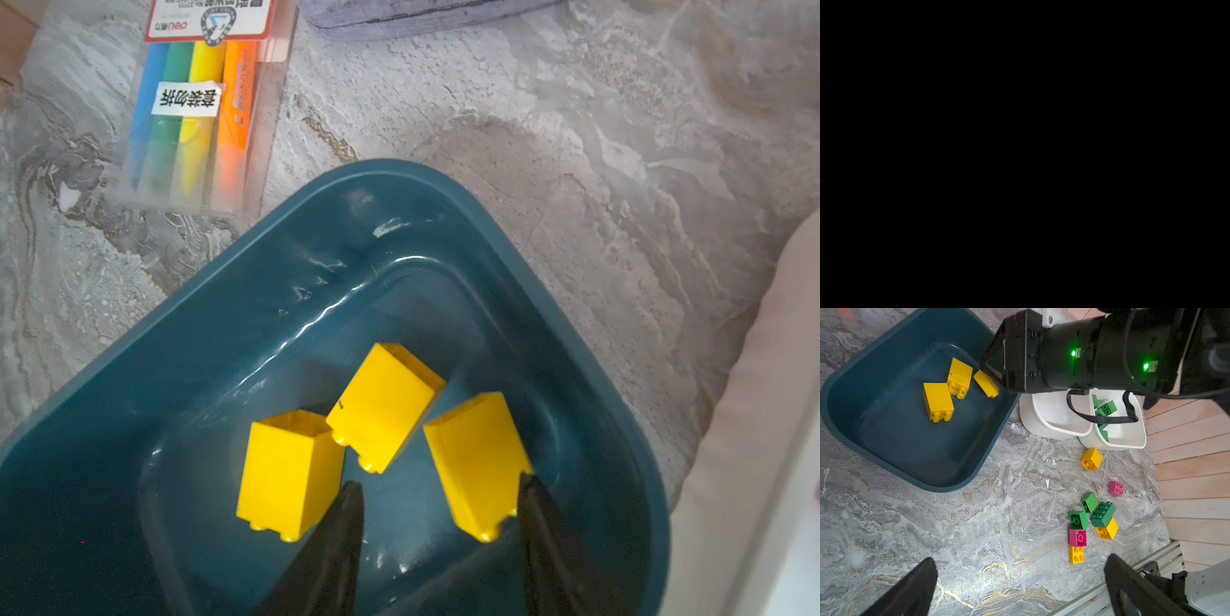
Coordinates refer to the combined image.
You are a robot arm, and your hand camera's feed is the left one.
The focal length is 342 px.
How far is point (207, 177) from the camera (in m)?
0.197
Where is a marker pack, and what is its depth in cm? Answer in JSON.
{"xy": [195, 107], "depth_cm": 20.1}
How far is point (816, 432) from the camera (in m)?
0.083
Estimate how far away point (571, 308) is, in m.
0.161
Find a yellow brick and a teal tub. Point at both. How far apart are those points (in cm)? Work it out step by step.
Yellow brick: at (473, 463), depth ≈ 12.9 cm
Teal tub: at (179, 330), depth ≈ 13.9 cm
Difference in the image plane ≈ 12.7 cm
Depth difference = 13.9 - 12.9 = 1.0 cm
Distance = √(difference in the image plane² + depth difference²) = √(12.7² + 1.0²) = 12.7 cm
